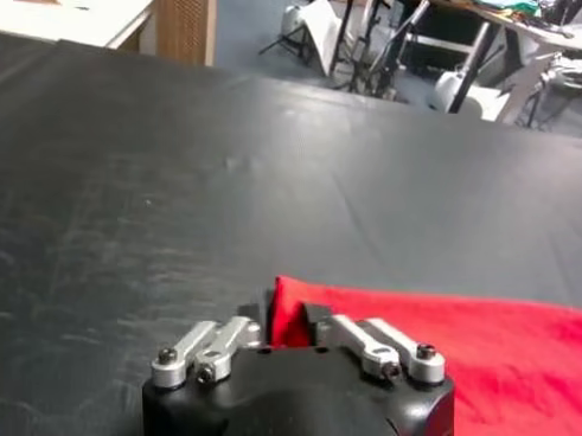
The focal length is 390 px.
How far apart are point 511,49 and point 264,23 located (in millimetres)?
2378

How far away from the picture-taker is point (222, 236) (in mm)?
269

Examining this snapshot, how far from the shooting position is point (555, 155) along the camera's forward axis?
522mm

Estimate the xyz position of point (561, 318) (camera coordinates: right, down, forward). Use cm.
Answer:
(17.6, 6.5, 26.2)

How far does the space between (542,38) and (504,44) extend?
5.468 ft

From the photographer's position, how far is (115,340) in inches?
7.54

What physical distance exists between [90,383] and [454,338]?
215mm

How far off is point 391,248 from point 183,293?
0.532 ft

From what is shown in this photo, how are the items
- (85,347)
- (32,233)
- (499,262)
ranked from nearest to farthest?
(85,347), (32,233), (499,262)

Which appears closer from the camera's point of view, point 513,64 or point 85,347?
point 85,347

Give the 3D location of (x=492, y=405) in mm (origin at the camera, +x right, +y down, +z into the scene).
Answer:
(103, 96, 203)

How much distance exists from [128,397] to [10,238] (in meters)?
0.128

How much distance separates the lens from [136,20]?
28.27 inches

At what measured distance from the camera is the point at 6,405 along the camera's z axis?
0.515 ft

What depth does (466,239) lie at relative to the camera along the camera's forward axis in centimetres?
33.4

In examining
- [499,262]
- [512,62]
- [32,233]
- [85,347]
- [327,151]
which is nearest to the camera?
[85,347]

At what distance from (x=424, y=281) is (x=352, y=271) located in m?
0.054

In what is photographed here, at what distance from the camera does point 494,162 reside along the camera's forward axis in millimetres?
467

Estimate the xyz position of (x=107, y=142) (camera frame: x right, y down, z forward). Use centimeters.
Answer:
(-15.7, -6.4, 32.4)

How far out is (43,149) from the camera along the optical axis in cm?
29.6

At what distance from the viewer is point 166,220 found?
26.7 centimetres

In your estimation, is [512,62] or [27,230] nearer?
[27,230]

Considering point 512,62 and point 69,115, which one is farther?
point 512,62
